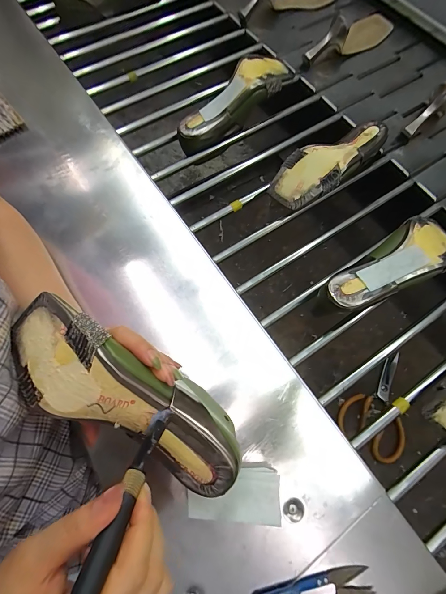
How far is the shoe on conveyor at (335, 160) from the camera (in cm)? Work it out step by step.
Opposite edges: (270, 196), (385, 125)
Actual size parallel to the image plane ≈ 22.4 cm
Size in the image = √((385 − 270)² + (196 − 125)²) = 135 px
Focal length ≈ 280 px
Depth = focal length × actual size ÷ size in the image = 280 × 22.4 ÷ 135 = 46.5 cm
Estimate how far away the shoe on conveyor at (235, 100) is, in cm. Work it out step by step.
Opposite edges: (181, 149), (282, 62)
Actual size parallel to the image plane ≈ 23.5 cm
Size in the image = √((282 − 181)² + (149 − 62)²) = 133 px
Depth = focal length × actual size ÷ size in the image = 280 × 23.5 ÷ 133 = 49.5 cm
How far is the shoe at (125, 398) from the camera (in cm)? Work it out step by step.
Opposite edges: (11, 330), (239, 471)
Actual size parallel to the image plane ≈ 22.0 cm
Size in the image = √((239 − 11)² + (471 − 330)²) = 268 px
Depth = focal length × actual size ÷ size in the image = 280 × 22.0 ÷ 268 = 23.0 cm
